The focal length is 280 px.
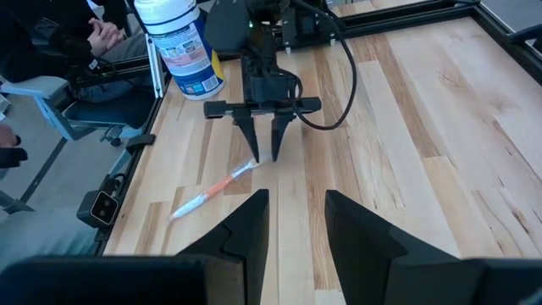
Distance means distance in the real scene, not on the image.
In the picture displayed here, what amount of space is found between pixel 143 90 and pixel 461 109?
4.120ft

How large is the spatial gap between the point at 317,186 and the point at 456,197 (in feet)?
0.613

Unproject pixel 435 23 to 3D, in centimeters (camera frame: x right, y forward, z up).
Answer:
(38.1, 63.2, 30.2)

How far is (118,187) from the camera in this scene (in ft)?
1.589

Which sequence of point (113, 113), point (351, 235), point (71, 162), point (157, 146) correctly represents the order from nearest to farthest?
point (351, 235), point (157, 146), point (113, 113), point (71, 162)

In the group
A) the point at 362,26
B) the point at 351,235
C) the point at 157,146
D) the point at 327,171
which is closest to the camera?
the point at 351,235

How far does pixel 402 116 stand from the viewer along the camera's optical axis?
47.6 centimetres

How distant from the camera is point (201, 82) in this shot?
1.924ft

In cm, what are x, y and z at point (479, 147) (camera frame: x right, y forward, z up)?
(31.1, 40.7, 0.9)

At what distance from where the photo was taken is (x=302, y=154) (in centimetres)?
46.5

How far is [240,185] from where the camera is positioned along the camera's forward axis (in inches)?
17.75

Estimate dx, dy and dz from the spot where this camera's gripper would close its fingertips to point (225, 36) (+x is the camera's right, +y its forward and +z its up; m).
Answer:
(-0.067, 0.232, 0.165)

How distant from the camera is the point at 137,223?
443 mm

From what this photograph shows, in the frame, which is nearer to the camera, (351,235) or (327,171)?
(351,235)

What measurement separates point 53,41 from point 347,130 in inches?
27.86

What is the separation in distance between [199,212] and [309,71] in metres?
0.380

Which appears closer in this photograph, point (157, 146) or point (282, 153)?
point (282, 153)

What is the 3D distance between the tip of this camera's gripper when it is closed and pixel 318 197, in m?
0.309

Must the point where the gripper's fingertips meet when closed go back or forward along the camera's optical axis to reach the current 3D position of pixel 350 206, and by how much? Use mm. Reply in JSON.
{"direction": "back", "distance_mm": 21}

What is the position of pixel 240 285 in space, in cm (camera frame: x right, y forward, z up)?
(-0.6, 5.6, -2.7)

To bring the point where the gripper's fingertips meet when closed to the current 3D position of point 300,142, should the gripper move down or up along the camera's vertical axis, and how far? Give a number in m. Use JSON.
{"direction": "up", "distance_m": 0.038}

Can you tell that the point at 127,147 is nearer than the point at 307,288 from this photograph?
No

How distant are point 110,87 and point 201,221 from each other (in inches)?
42.55

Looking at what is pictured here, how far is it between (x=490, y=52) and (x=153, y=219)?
27.45 inches

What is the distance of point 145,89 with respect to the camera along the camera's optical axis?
1.290 meters

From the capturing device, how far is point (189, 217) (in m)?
0.431

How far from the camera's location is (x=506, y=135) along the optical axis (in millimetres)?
412
